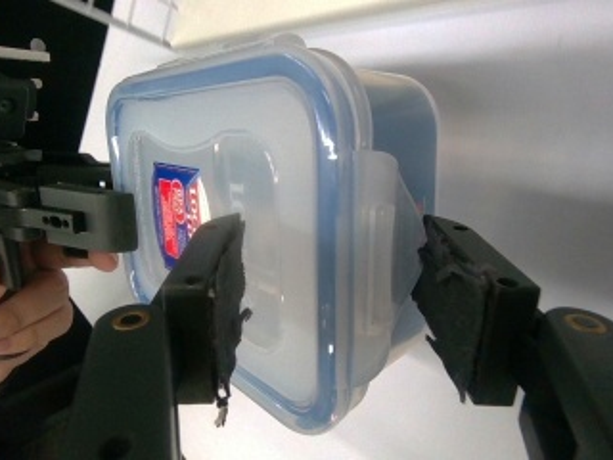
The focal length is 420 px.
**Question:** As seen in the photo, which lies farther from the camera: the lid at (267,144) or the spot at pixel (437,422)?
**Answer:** The spot at pixel (437,422)

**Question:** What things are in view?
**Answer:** A clear plastic container with a blue-edged lid, black gripper parts, part of a hand, a white surface and a white wire rack are in view.

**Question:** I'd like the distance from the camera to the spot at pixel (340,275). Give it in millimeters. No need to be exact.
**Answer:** Approximately 81 mm

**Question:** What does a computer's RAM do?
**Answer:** It temporarily holds the data and programs that the computer is currently using.

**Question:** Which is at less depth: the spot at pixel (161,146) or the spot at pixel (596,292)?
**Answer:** The spot at pixel (596,292)

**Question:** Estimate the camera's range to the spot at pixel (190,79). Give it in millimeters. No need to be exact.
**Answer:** Approximately 107 mm

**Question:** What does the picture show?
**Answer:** The picture shows a black gripper positioned around a clear plastic container with a blue-trimmed lid.

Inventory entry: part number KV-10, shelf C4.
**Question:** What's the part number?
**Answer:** KV-10

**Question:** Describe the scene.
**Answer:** A clear plastic food container with a blue seal around its lid sits on a white surface between two black gripper fingers. The lid has a red and blue label. Part of a person's hand and more black hardware are visible on the left.

